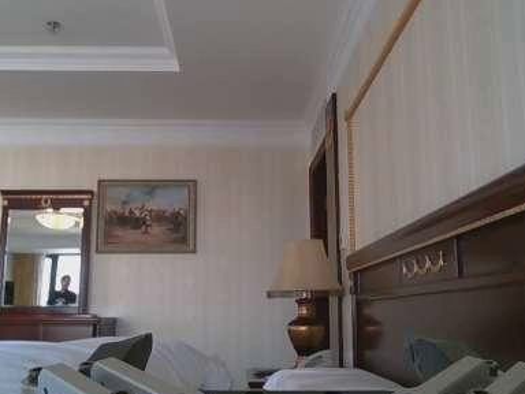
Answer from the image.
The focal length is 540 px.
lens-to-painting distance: 4.3 meters
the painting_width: 0.8 meters
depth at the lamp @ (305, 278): 2.9 meters
